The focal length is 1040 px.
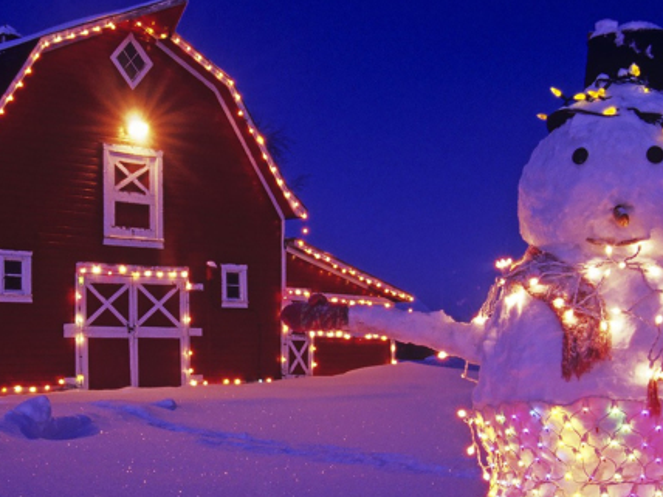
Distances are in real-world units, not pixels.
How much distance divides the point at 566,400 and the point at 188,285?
42.7 feet

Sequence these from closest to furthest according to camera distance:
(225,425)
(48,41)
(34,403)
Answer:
(34,403) → (225,425) → (48,41)

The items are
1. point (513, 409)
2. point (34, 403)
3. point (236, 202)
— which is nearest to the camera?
point (513, 409)

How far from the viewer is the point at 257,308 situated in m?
17.9

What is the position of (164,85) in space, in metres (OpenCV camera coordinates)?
(-2.72, -2.64, 16.84)

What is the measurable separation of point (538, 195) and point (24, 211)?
11.6 m

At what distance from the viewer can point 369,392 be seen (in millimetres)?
14608

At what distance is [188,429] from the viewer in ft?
33.1

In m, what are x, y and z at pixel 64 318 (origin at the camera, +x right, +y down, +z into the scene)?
(-3.98, 1.03, 15.09)

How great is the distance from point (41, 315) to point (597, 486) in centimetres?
1194

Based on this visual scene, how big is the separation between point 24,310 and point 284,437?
6211mm

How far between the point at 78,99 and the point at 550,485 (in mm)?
12792

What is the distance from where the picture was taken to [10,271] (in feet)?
47.9

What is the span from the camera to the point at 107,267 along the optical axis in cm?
1564

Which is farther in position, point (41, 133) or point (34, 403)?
point (41, 133)

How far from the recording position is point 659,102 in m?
4.47

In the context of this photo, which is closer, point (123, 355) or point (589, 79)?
point (589, 79)

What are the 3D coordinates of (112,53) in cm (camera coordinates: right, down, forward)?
(-342, -304, 1609)

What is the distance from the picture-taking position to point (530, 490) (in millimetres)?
4156

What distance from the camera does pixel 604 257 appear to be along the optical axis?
4.35 meters

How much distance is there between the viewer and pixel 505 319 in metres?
4.36

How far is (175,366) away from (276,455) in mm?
8150

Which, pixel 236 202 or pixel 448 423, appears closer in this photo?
pixel 448 423
